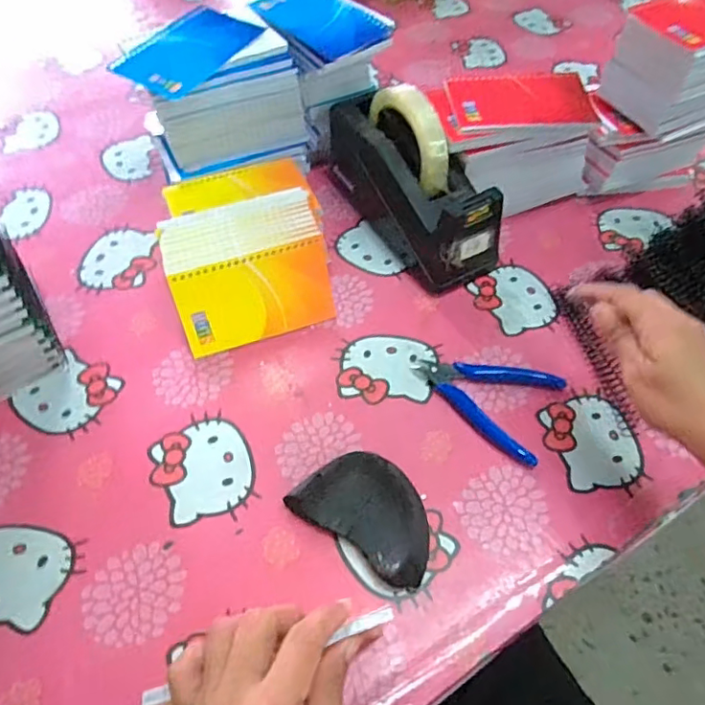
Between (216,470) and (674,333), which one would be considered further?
(216,470)

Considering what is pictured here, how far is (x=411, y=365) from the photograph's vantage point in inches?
19.15

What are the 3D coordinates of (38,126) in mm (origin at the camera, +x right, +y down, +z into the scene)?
(-379, -273, 678)

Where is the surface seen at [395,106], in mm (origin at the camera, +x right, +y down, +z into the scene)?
(39, -223, 509)

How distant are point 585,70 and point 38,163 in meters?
0.702

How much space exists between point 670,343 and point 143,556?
1.220ft

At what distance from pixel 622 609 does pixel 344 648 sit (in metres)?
1.123

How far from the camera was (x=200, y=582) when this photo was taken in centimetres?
38.4

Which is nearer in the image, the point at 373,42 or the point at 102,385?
the point at 102,385

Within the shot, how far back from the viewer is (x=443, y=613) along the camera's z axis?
0.375 metres

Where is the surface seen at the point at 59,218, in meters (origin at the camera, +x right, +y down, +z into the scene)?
(-0.307, -0.140, 0.588)

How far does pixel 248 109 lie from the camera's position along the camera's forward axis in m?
0.529

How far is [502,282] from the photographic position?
0.544 m

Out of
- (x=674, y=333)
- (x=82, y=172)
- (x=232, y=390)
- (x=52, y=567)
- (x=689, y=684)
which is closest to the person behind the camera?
(x=674, y=333)

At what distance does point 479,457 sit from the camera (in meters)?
0.439

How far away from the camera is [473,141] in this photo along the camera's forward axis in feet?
1.648

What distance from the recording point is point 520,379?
47.6 cm

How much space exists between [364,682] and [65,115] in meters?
0.701

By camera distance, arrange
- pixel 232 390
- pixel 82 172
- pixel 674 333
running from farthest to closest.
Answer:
pixel 82 172
pixel 232 390
pixel 674 333

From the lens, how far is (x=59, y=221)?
0.585 m

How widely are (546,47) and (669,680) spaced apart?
1.163 meters

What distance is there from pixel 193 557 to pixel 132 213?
374 millimetres

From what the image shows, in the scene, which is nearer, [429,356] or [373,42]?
[429,356]
